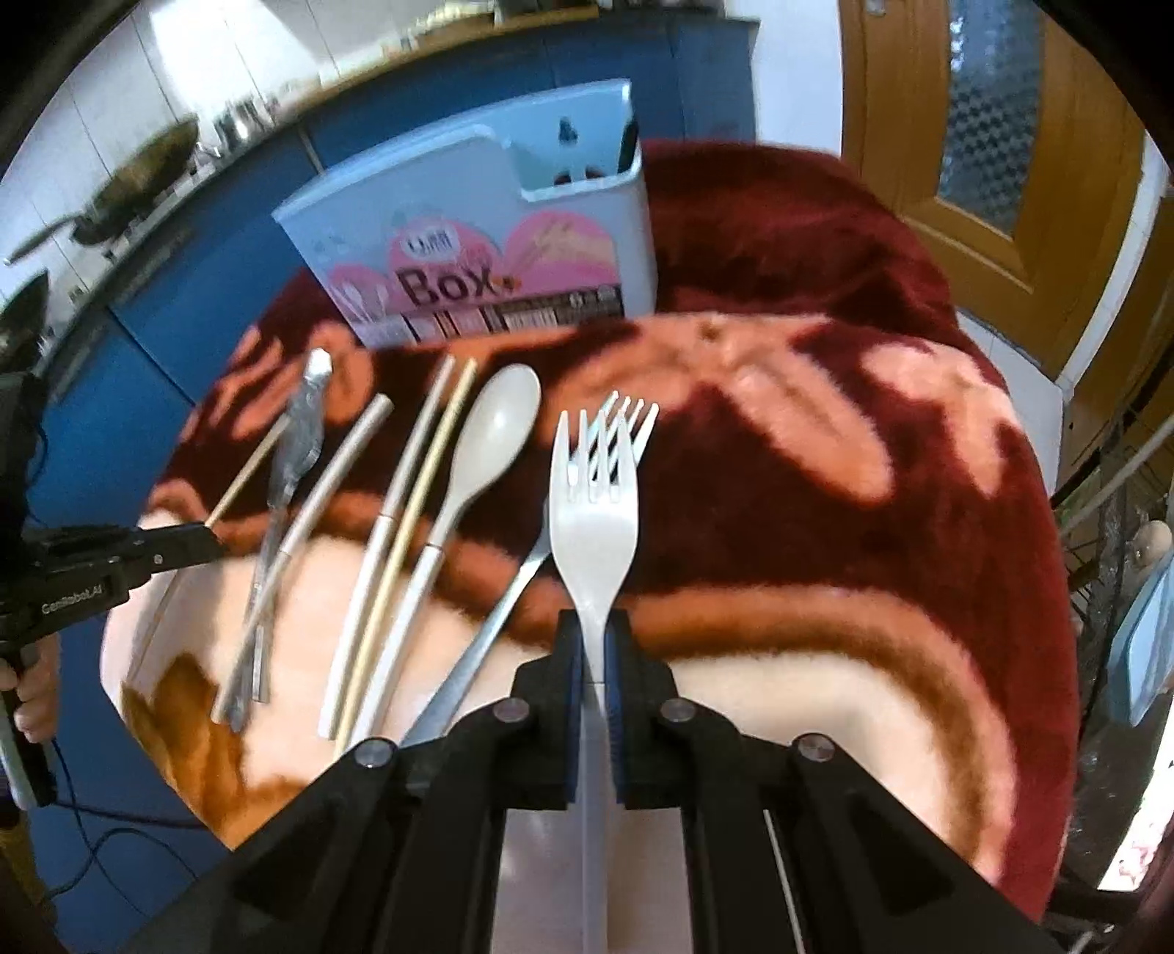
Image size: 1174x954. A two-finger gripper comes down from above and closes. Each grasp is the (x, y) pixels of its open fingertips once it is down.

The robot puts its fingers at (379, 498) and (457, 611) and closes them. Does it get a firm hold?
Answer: No

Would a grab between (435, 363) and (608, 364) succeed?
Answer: No

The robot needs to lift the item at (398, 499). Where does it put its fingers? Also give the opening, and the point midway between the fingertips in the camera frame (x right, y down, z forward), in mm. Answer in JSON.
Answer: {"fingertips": [[353, 534], [487, 564]], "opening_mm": 66, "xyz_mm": [-65, 14, 157]}

